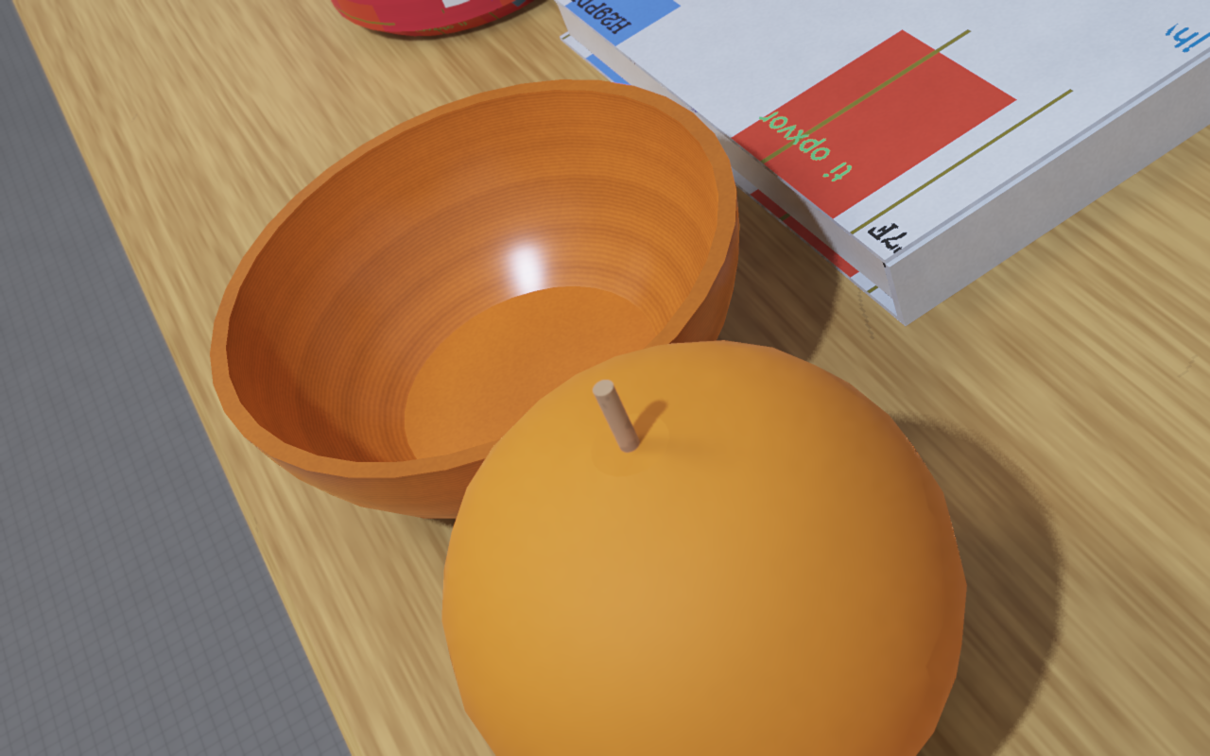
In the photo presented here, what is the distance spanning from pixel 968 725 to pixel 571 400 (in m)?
0.074

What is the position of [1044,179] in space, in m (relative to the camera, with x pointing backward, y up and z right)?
(-0.275, 0.034, 0.075)

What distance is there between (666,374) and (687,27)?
15.2 centimetres

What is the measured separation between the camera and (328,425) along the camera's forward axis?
287 millimetres

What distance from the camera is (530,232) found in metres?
0.311

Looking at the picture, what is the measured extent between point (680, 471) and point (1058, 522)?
81 mm

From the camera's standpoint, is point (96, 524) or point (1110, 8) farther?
point (96, 524)

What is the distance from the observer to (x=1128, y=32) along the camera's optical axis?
0.289 meters

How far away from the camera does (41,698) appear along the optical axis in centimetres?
157.9

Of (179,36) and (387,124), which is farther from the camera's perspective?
(179,36)

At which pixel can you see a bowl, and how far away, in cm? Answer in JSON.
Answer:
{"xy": [471, 283], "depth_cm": 31.2}

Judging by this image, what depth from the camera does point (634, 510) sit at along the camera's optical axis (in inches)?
7.34

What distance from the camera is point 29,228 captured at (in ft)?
7.174

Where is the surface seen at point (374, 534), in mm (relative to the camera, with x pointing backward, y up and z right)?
(-285, -28, -41)

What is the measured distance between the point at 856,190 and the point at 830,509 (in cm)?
10.9

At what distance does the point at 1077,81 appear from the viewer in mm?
284

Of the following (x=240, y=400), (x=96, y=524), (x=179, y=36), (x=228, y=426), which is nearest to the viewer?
(x=240, y=400)

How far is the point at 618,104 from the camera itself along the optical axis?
11.47 inches
